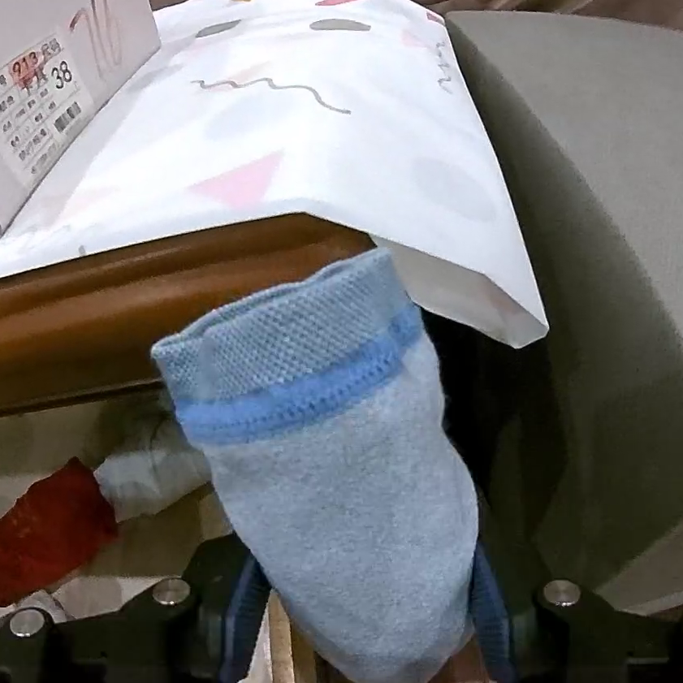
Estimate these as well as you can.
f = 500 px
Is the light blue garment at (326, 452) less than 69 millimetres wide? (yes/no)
Yes
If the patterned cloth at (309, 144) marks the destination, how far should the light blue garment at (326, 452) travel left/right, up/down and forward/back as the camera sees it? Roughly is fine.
Left: 9 millimetres / up: 73 millimetres / forward: 46 millimetres
